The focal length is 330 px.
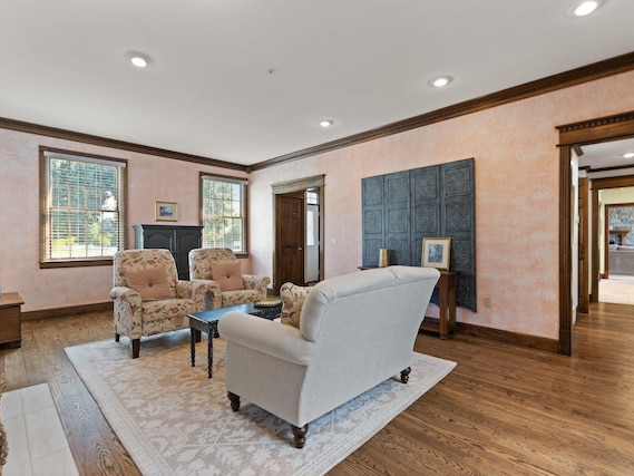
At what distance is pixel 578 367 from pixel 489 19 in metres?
2.88

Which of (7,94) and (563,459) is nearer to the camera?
(563,459)

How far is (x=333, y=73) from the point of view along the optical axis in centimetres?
301

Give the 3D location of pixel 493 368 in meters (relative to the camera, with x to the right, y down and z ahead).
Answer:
(1.52, 1.13, 2.80)

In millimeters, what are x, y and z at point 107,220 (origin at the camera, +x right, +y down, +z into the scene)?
(-3255, -276, 5078)

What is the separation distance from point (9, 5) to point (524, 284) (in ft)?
15.5

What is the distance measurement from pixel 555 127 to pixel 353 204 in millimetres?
2545

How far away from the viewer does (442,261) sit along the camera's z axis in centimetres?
379

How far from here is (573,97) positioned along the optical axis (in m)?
3.01

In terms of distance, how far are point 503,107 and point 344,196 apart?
2318 millimetres

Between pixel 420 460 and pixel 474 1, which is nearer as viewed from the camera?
pixel 420 460

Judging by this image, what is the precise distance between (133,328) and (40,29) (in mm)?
2482

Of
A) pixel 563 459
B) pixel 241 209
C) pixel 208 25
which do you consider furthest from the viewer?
pixel 241 209

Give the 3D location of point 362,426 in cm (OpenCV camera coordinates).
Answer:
(27, 113, 196)

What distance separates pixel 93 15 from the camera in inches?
87.5

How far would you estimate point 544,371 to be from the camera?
8.87 ft

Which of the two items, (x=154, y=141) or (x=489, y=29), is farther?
(x=154, y=141)

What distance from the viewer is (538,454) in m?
1.70

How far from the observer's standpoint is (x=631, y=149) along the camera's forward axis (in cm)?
451

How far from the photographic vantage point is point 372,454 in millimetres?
1721

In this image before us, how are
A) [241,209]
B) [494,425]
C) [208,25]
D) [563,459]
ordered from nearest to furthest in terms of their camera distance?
[563,459]
[494,425]
[208,25]
[241,209]

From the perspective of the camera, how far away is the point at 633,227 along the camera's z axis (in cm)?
1045

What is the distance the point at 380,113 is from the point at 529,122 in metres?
1.59
